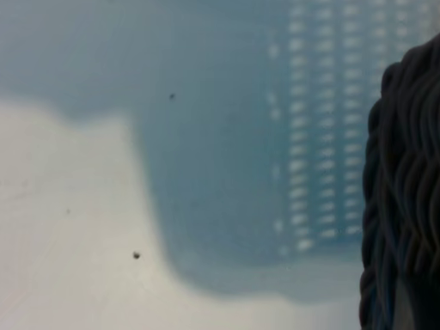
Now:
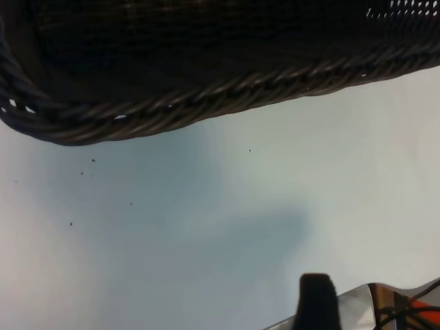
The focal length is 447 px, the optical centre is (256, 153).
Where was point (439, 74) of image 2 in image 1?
out of view
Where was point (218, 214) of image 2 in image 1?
out of view
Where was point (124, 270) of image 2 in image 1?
out of view
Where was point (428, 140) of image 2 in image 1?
out of view
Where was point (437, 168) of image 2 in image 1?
out of view
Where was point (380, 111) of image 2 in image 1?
out of view
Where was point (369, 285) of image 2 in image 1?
out of view
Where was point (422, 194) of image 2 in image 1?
out of view
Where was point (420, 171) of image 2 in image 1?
out of view
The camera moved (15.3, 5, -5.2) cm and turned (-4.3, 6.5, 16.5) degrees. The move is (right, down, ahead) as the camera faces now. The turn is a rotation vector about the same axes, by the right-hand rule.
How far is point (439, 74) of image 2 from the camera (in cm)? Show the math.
Same point in image 1: out of view, so can't triangulate
Depth ≈ 41.5 cm
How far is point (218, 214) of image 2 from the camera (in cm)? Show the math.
Same point in image 1: out of view, so can't triangulate
Depth ≈ 31.5 cm
